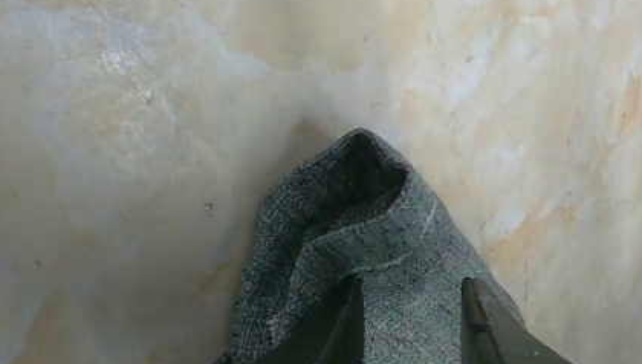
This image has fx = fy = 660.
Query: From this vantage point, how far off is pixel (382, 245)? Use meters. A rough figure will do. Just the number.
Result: 0.15
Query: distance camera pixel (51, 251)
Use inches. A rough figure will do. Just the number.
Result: 5
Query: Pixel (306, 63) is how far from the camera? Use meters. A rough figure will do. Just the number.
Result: 0.14
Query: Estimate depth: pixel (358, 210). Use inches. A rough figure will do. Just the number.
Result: 6
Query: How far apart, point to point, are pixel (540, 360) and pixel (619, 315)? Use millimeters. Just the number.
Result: 209
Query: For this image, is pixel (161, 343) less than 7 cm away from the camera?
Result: no
